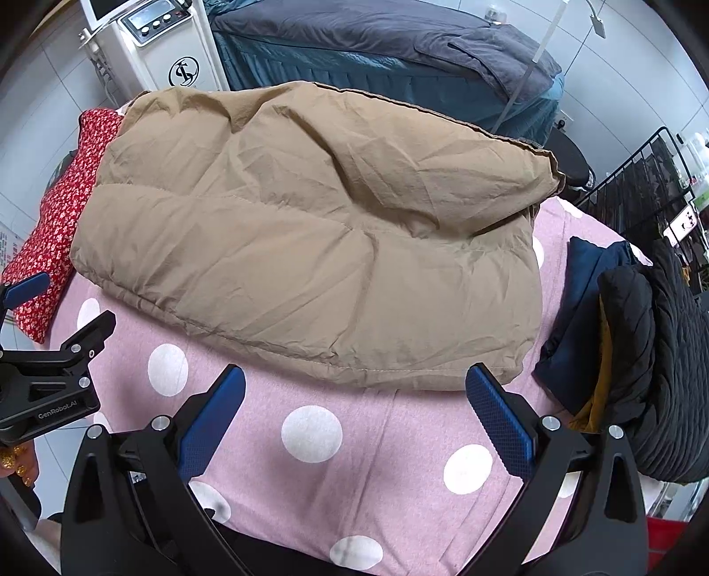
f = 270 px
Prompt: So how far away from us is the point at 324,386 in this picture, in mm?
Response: 269

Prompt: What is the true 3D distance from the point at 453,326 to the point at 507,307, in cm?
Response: 5.3

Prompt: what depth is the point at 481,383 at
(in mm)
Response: 92

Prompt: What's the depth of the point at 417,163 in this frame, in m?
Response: 0.191

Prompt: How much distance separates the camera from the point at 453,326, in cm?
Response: 19.2

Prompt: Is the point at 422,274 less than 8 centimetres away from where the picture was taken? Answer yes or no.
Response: no

